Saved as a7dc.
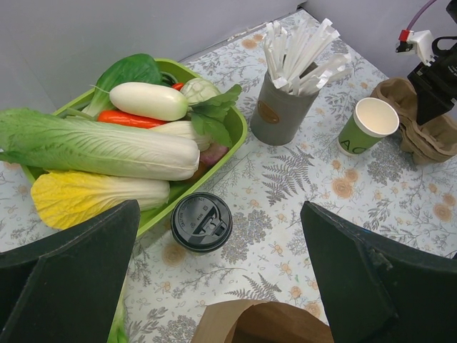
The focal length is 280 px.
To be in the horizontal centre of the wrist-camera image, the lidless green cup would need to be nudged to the left.
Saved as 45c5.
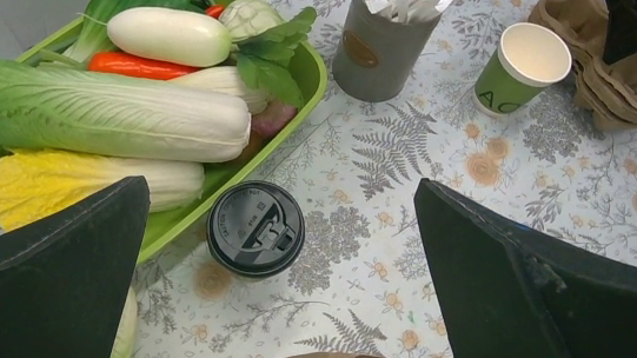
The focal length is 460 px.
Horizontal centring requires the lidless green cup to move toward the left.
